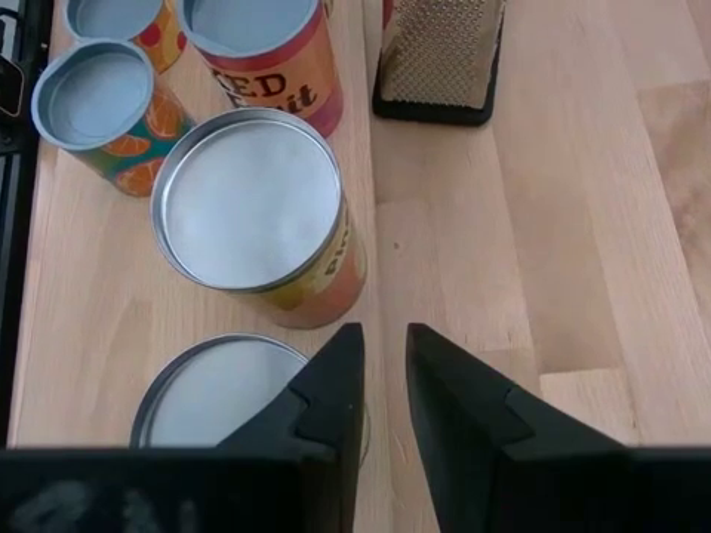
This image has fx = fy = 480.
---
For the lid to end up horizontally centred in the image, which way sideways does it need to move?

Right.

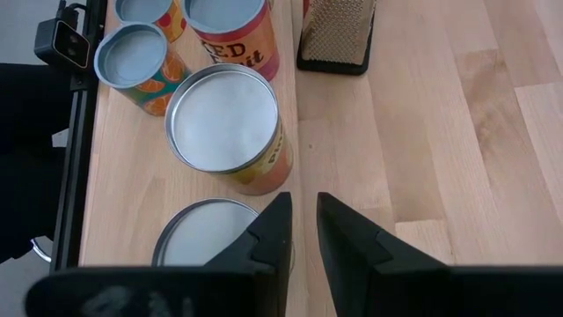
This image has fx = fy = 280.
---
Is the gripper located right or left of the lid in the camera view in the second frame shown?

Right.

